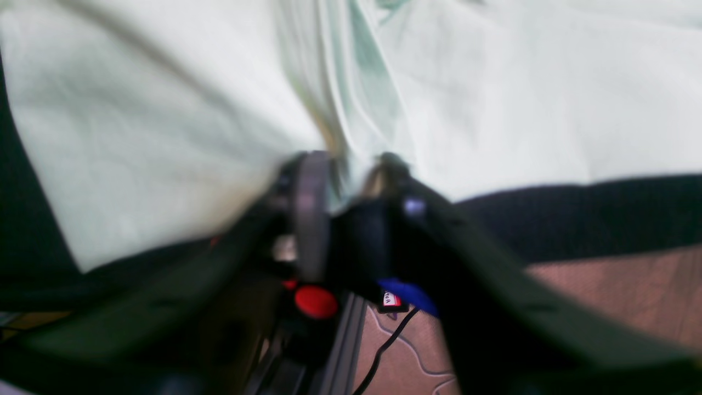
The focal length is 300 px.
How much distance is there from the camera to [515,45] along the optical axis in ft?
0.368

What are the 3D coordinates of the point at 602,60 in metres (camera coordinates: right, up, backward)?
(0.107, 0.059, -0.127)

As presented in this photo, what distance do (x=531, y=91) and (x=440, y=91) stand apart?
0.036m

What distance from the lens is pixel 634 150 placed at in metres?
0.131

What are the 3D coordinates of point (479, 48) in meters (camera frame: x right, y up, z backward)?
(0.047, 0.056, -0.112)

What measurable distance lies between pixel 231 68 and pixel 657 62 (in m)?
0.176

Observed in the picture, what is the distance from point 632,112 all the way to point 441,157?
0.091m

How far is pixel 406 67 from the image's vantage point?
11.3cm

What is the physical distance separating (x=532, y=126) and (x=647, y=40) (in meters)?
0.065

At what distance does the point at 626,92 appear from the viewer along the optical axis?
12.9 cm

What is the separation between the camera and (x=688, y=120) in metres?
0.129

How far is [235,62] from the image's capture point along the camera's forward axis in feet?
0.378

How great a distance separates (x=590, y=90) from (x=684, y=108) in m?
0.046

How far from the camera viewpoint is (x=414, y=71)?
114 mm

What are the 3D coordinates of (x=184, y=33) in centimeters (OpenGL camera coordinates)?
(-6.4, 6.3, -11.4)

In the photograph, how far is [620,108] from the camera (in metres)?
0.130

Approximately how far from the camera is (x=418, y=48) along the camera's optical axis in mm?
112

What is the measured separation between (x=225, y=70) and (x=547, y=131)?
0.129 m
